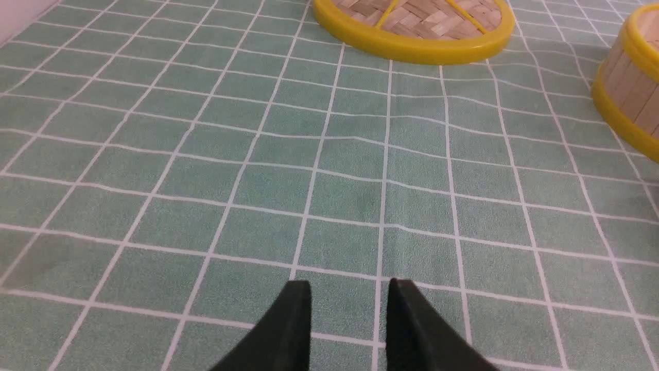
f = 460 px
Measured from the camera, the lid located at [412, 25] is 0.463 m away.
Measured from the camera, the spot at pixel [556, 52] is 0.497 m away.
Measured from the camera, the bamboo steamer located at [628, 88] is 0.385 m away.
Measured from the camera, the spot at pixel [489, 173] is 0.343 m away.
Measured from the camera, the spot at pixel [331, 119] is 0.371 m away.
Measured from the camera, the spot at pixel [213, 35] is 0.455 m away.
